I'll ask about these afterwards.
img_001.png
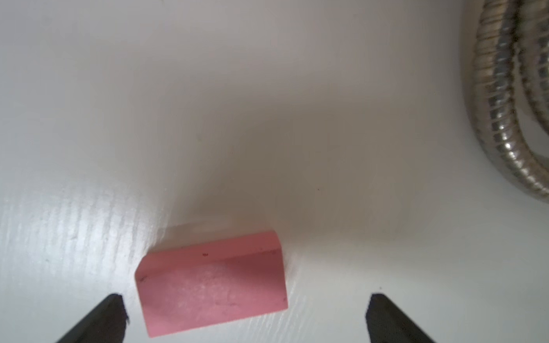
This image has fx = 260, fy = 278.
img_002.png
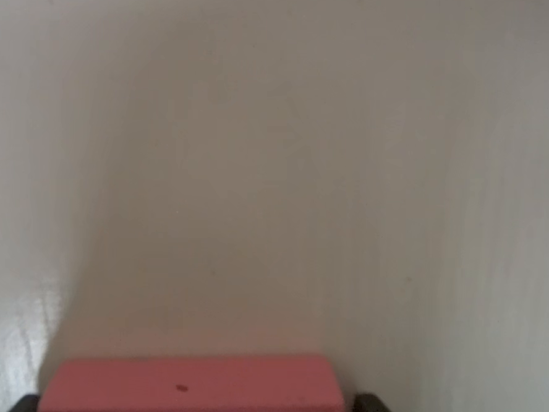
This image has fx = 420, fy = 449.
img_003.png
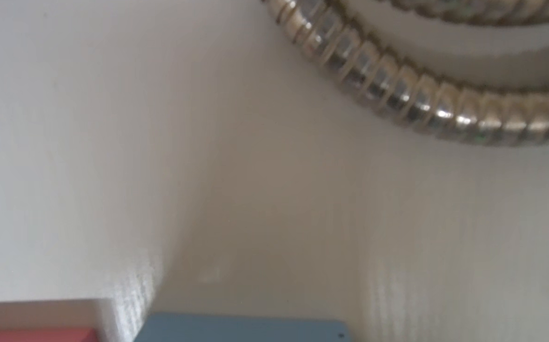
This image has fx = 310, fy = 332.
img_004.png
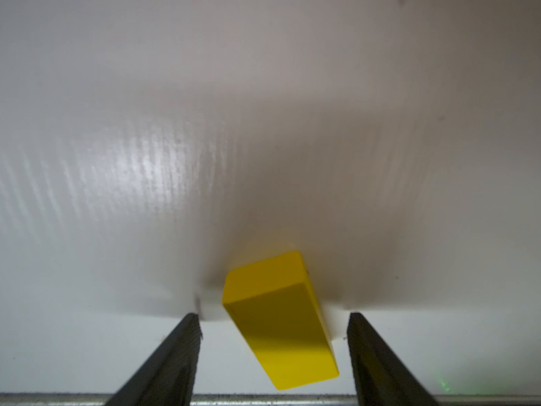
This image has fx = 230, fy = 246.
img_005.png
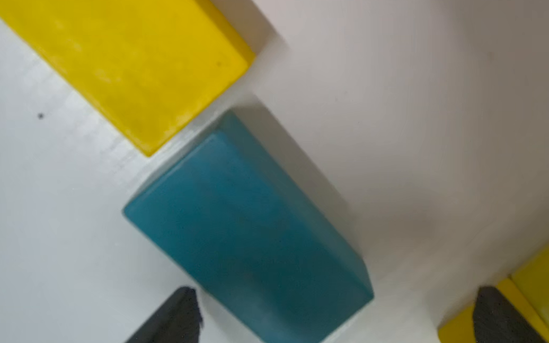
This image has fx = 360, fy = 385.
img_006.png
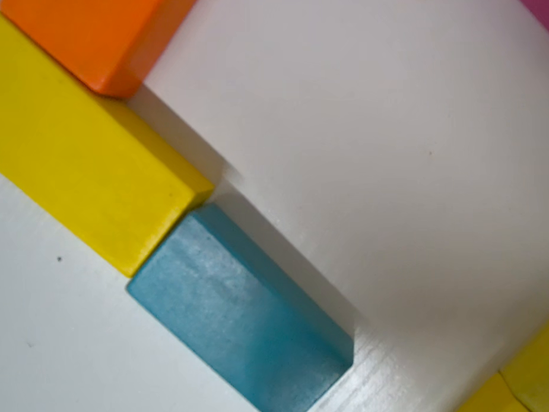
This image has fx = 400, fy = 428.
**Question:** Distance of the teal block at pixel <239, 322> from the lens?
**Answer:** 11.0 cm or so.

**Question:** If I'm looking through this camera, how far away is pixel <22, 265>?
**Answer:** It's roughly 13.4 cm from the lens.

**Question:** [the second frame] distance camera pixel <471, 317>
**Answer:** Approximately 10.7 cm.

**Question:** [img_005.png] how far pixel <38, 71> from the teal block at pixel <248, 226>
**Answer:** About 5.8 cm.

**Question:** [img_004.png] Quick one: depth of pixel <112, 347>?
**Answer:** Somewhere near 10.6 cm.

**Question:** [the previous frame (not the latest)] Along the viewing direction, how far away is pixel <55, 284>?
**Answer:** It's about 10.9 cm away.

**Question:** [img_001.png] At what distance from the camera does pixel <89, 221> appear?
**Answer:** Looks like 10.2 cm.

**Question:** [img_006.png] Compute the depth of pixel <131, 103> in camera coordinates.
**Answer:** Depth: 12.5 cm.

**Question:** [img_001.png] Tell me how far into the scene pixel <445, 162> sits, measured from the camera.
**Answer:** Roughly 14.2 cm from the viewpoint.

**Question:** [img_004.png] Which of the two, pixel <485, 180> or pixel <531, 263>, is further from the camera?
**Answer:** Pixel <531, 263> sits farther back.

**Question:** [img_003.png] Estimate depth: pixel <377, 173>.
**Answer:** Looks like 8.8 cm.

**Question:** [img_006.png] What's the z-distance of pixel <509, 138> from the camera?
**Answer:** Approximately 10.5 cm.

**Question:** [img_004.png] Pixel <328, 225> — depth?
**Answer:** The depth is 8.7 cm.

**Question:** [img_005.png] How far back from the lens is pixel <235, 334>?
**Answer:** Looks like 11.8 cm.

